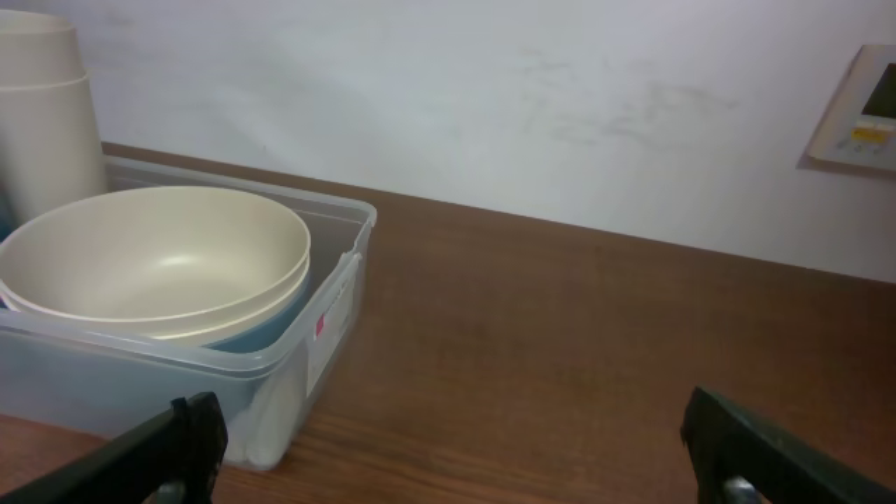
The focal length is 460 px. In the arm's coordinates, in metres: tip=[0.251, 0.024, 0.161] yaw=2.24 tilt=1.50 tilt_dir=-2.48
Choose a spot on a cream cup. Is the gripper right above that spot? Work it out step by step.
Cream cup: at (51, 119)
Going straight down, the gripper lands: below the image
Gap right in the image ≈ -0.259 m
Gap up in the image ≈ 0.233 m
Image right, in the arm's axes = (cos(yaw), sin(yaw)) = (cos(2.24), sin(2.24)) = (-0.620, 0.784)
Image up, in the arm's axes = (-sin(yaw), cos(yaw)) = (-0.784, -0.620)
Move = gap right × image right + gap up × image up = -0.259 × (-0.620, 0.784) + 0.233 × (-0.784, -0.620) = (-0.022, -0.348) m
Goal = tip + move = (0.251, 0.024) + (-0.022, -0.348) = (0.229, -0.324) m
Distance to move = √((-0.022)² + (-0.348)²) = 0.349 m
Lined up (within 0.02 m)? 0.349 ≥ 0.02, so no
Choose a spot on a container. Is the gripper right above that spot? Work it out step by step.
Container: at (329, 303)
Going straight down, the gripper lands: below the image
Gap right in the image ≈ -0.058 m
Gap up in the image ≈ 0.153 m
Image right, in the arm's axes = (cos(yaw), sin(yaw)) = (cos(2.24), sin(2.24)) = (-0.620, 0.784)
Image up, in the arm's axes = (-sin(yaw), cos(yaw)) = (-0.784, -0.620)
Move = gap right × image right + gap up × image up = -0.058 × (-0.620, 0.784) + 0.153 × (-0.784, -0.620) = (-0.084, -0.140) m
Goal = tip + move = (0.251, 0.024) + (-0.084, -0.140) = (0.167, -0.116) m
Distance to move = √((-0.084)² + (-0.140)²) = 0.163 m
Lined up (within 0.02 m)? 0.163 ≥ 0.02, so no
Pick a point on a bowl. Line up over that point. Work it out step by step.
Bowl: at (154, 259)
Going straight down, the gripper lands: below the image
Gap right in the image ≈ -0.213 m
Gap up in the image ≈ 0.236 m
Image right, in the arm's axes = (cos(yaw), sin(yaw)) = (cos(2.24), sin(2.24)) = (-0.620, 0.784)
Image up, in the arm's axes = (-sin(yaw), cos(yaw)) = (-0.784, -0.620)
Move = gap right × image right + gap up × image up = -0.213 × (-0.620, 0.784) + 0.236 × (-0.784, -0.620) = (-0.053, -0.313) m
Goal = tip + move = (0.251, 0.024) + (-0.053, -0.313) = (0.198, -0.289) m
Distance to move = √((-0.053)² + (-0.313)²) = 0.317 m
Lined up before moving (within 0.02 m)? 0.317 ≥ 0.02, so no
